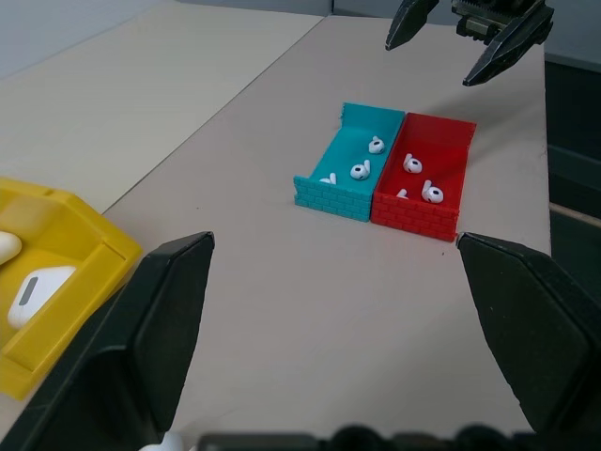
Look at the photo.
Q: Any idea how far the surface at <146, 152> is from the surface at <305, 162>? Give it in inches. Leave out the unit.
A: 7.2
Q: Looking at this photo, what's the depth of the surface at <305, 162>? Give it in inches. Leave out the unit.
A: 15.5
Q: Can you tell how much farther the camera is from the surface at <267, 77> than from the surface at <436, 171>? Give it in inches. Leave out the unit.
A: 7.2
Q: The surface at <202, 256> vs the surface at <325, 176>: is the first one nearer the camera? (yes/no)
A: Yes
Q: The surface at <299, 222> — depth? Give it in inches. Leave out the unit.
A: 13.2
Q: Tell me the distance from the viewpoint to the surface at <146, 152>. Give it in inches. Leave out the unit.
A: 16.6
